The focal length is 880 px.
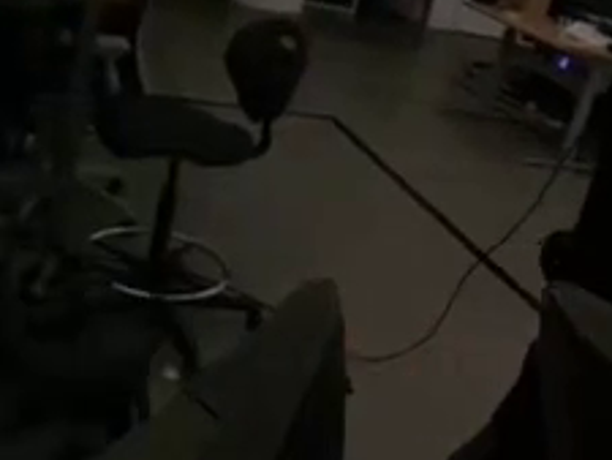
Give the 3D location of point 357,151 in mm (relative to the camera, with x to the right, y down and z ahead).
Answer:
(289, -432, 4767)

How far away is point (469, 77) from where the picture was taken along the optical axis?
639.5 centimetres

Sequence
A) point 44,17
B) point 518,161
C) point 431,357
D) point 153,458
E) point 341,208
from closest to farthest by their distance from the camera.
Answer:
point 153,458, point 44,17, point 431,357, point 341,208, point 518,161

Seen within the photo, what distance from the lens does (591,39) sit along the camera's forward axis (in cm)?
538.9

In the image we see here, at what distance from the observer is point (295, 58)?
2503 mm

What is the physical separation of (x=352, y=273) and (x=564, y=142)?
287.6 cm

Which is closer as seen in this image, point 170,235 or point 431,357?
point 170,235

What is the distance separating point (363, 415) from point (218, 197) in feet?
4.682

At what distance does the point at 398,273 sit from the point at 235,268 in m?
0.688

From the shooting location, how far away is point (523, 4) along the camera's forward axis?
568.7 cm

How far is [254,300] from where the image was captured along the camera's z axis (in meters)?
2.942

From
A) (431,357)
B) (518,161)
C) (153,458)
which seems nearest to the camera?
(153,458)

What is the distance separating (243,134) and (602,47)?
11.264 feet

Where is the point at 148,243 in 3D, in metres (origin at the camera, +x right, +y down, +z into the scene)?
(-0.499, 0.040, 2.879)

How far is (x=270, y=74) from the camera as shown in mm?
2521

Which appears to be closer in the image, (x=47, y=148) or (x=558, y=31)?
(x=47, y=148)

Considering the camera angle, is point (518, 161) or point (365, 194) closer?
point (365, 194)

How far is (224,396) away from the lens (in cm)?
7.6

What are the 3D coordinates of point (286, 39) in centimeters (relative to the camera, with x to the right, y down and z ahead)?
(-5.0, -54.6, 250.2)

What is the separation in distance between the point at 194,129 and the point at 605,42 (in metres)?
3.700

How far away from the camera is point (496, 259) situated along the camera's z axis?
3.884 meters

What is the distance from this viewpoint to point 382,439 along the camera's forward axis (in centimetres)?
255.3

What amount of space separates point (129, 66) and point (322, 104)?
262.0cm
